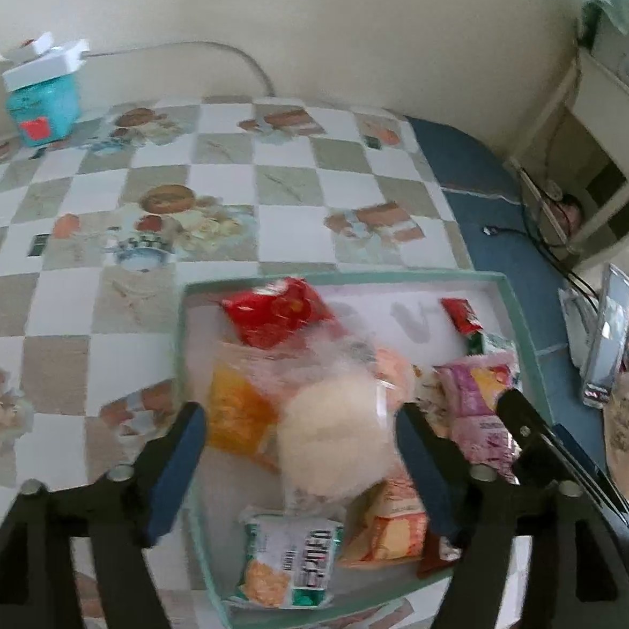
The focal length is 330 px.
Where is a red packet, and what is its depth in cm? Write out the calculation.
Position in the image: (276, 311)
Edge pixels: (234, 329), (315, 291)
Size in the image = sqrt((315 - 234)^2 + (329 - 291)^2) = 89 px
Real size: about 5.2 cm
Distance from the camera = focal length * real size / size in the image = 330 * 5.2 / 89 = 19.3 cm
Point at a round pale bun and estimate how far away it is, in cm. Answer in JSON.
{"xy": [332, 448], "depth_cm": 13.8}
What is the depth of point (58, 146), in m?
0.289
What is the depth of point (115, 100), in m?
0.326
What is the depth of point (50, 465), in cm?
17.0
